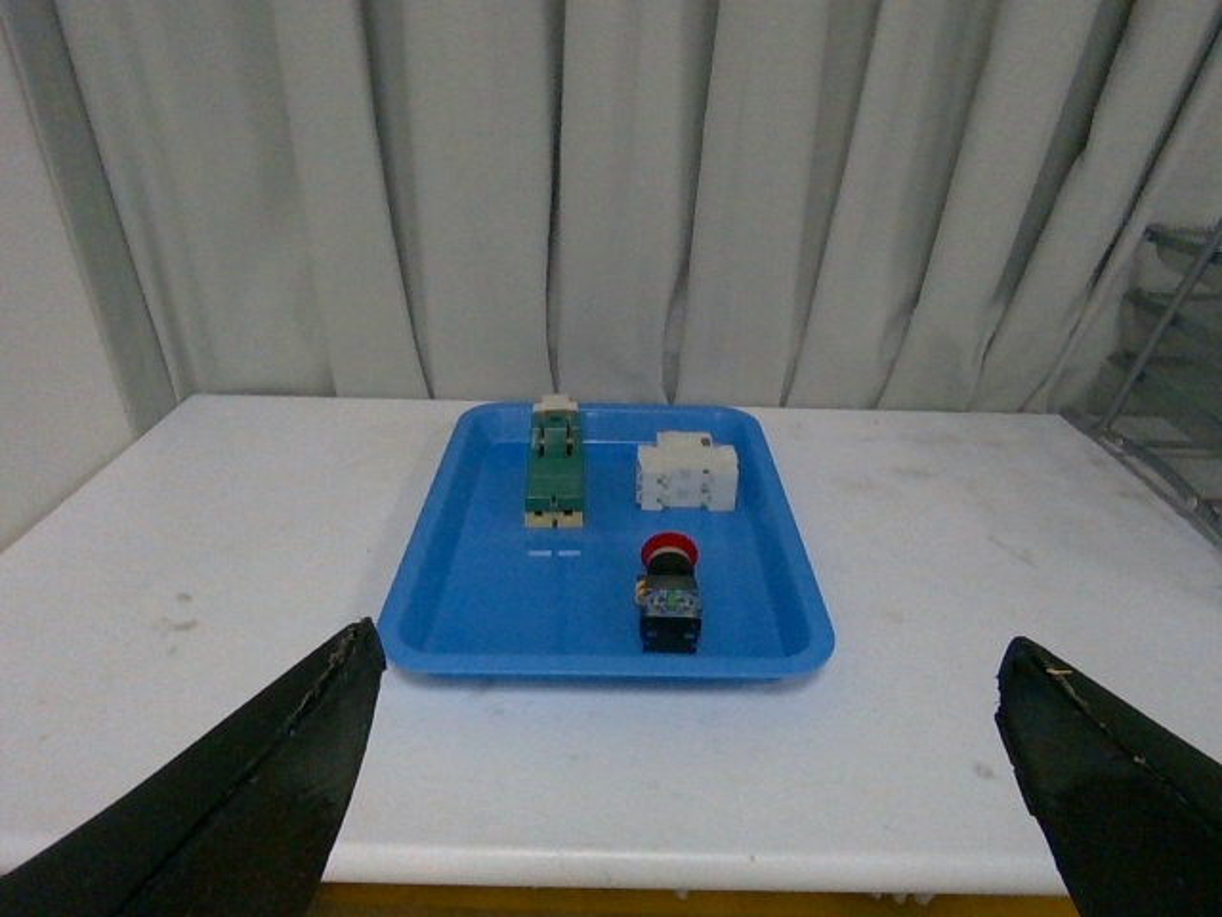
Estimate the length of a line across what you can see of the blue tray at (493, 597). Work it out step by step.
True span ≈ 25.9 cm
Edges: (410, 539), (800, 544)
Span in pixels = √((800 - 410)² + (544 - 539)²) = 390 px
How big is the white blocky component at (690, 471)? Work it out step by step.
True span ≈ 7.5 cm
Edges: (638, 470), (738, 472)
Span in pixels = √((738 - 638)² + (472 - 470)²) = 100 px
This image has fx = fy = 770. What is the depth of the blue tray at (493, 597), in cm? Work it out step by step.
Distance = focal length × true span / span in pixels = 770 × 25.9 / 390 = 51.1 cm
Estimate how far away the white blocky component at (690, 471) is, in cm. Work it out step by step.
Distance = focal length × true span / span in pixels = 770 × 7.5 / 100 = 57.8 cm
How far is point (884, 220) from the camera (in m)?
0.64
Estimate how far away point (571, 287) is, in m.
0.67
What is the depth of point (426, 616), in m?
0.47
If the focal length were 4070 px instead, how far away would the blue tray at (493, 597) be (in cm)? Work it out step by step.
Distance = focal length × true span / span in pixels = 4070 × 25.9 / 390 = 270.3 cm
